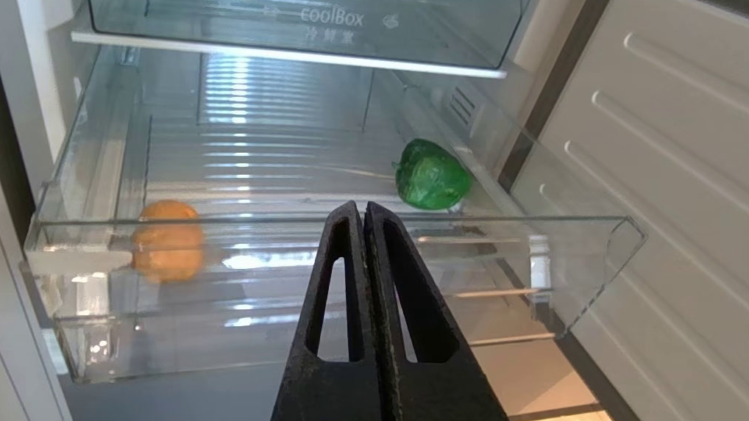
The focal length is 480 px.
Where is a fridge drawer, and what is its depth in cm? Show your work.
Position in the image: (419, 19)
Edges: (87, 22), (519, 22)
Span in pixels = 519 - 87 = 432 px
Real span ≈ 44.1 cm
Distance from the camera = focal length × real span / span in pixels = 480 × 44.1 / 432 = 49.0 cm
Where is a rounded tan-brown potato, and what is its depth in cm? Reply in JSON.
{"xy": [168, 243], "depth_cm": 29.3}
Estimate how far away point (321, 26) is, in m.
0.481
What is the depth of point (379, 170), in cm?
64.7
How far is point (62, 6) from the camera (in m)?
0.417
